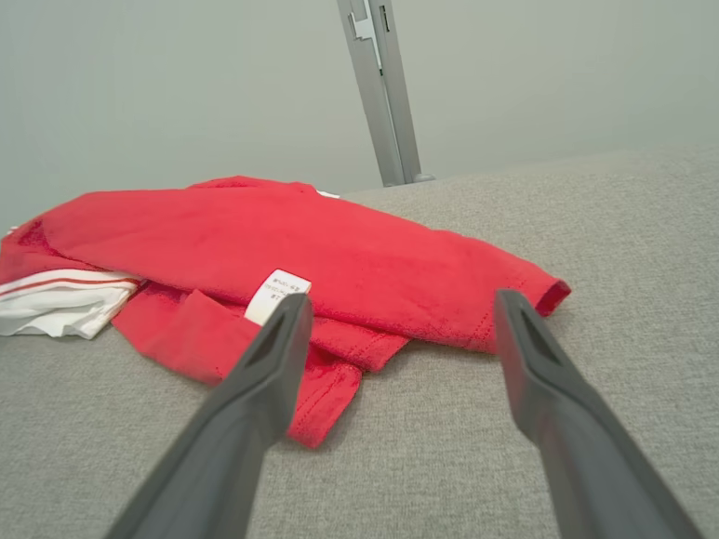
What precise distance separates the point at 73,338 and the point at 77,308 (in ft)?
0.076

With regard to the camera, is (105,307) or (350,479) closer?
(350,479)

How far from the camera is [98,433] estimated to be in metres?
0.263

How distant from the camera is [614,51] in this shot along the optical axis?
0.641 meters

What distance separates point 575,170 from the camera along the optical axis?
1.317 ft

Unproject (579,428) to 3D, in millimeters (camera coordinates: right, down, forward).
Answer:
(35, 26, 71)

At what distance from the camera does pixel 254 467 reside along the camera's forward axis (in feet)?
0.246

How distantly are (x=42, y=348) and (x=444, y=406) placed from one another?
0.310 m

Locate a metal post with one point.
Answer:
[372,58]

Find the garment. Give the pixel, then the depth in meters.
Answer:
(312, 253), 0.295 meters

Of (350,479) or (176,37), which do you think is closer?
(350,479)

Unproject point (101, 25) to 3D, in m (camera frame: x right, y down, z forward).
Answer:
(-0.400, -0.380, 0.718)

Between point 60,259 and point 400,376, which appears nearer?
point 400,376

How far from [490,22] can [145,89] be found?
56.0cm

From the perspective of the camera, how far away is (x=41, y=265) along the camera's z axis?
391 millimetres

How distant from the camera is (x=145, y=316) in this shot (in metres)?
0.331

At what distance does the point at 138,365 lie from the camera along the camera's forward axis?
0.991ft

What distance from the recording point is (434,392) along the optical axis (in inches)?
8.81

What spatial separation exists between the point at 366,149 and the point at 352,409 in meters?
0.610
